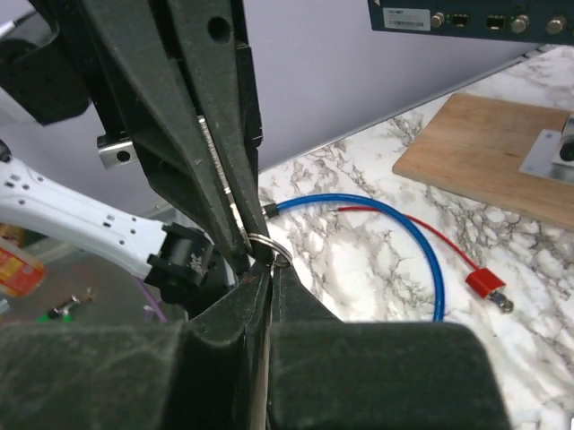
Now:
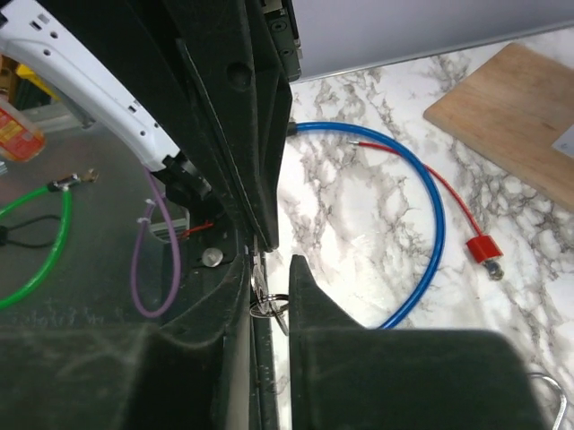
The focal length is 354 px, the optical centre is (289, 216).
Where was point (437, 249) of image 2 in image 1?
[438, 293]
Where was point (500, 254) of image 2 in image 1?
[502, 284]
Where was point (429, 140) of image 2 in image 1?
[403, 191]
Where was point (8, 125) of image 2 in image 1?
[9, 263]
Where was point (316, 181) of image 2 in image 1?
[305, 253]
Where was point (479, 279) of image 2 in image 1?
[490, 316]
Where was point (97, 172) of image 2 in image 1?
[94, 290]
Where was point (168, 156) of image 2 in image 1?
[151, 255]
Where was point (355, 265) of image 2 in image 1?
hidden
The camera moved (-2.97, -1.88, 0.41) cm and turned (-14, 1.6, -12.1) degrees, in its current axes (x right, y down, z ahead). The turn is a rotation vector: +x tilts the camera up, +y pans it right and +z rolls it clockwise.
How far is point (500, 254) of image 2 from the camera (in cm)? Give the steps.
In image 1: (502, 284)
Lens distortion: small
With the camera's turn undone = (502, 284) rotated by (14, -1.6, 12.1) degrees = (473, 237)
Disparity in x = 473 - 500 = -27 px
Pixels from centre = 473 - 289 = 184 px
Depth = (focal length * move right - pixels from centre * move ahead) / disparity = (354 * (-2.97) - 184 * 0.41) / (-27) = (-1051.38 - 75.44) / (-27) = -1126.82 / (-27) = 41.7 cm
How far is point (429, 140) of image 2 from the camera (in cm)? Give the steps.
In image 1: (403, 191)
Lens distortion: small
With the camera's turn undone = (403, 191) rotated by (14, -1.6, 12.1) degrees = (409, 127)
Disparity in x = 409 - 429 = -20 px
Pixels from centre = 409 - 289 = 120 px
Depth = (focal length * move right - pixels from centre * move ahead) / disparity = (354 * (-2.97) - 120 * 0.41) / (-20) = (-1051.38 - 49.2) / (-20) = -1100.58 / (-20) = 55.0 cm
